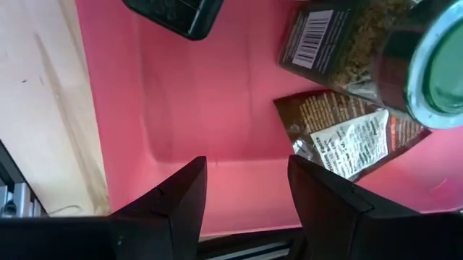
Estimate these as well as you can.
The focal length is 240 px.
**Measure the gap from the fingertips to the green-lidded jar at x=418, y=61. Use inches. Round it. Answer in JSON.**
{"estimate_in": 3}

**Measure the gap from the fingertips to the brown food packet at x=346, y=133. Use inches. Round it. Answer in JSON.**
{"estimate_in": 4}

